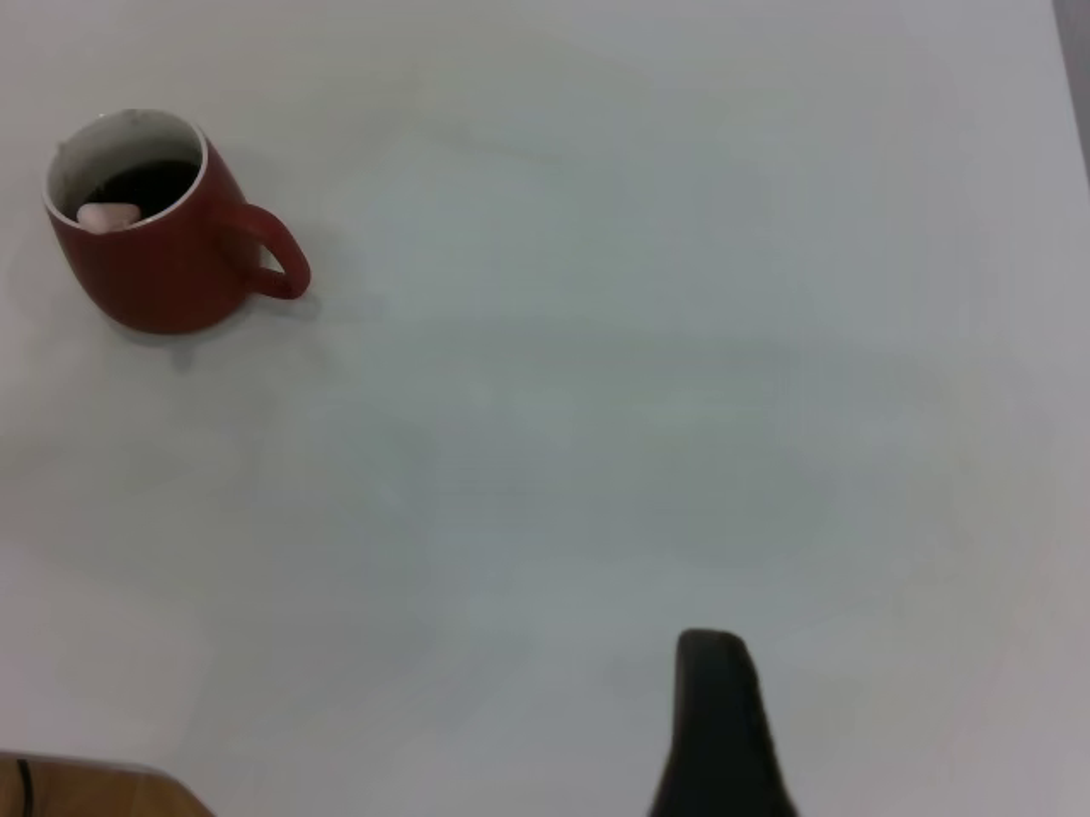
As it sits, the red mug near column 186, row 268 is 9.0 centimetres tall.
